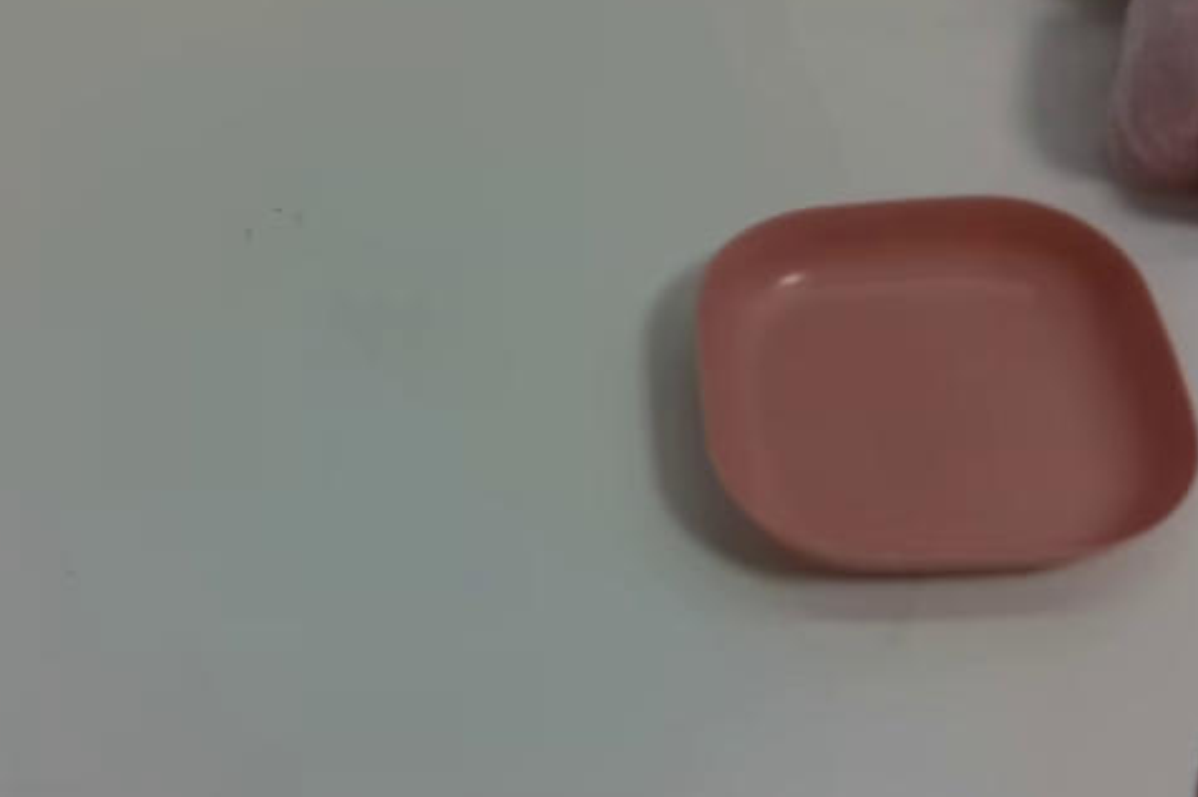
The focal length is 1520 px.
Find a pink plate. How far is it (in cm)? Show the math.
Location: (942, 380)
Endpoints: (704, 402), (1178, 371)
Size in pixels = √((1178 − 704)² + (402 − 371)²) = 475 px
True size ≈ 13.3 cm
Depth = focal length × true size / size in pixels = 1520 × 13.3 / 475 = 42.6 cm
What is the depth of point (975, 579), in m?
0.41
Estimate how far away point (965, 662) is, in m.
0.40
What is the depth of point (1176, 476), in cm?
41.9
